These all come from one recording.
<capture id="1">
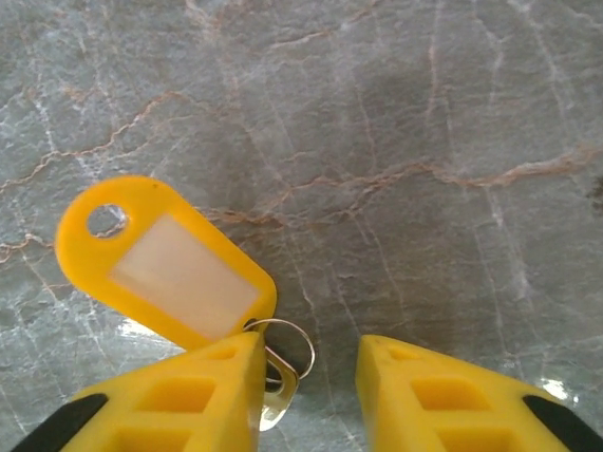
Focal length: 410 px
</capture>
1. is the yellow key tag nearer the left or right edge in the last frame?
left
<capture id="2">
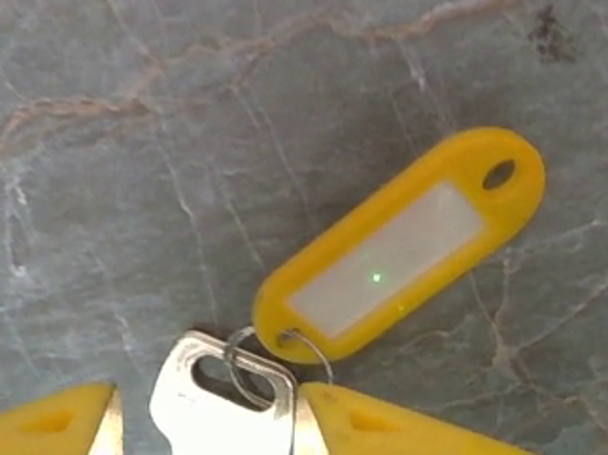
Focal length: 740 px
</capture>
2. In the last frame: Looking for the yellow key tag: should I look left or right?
right
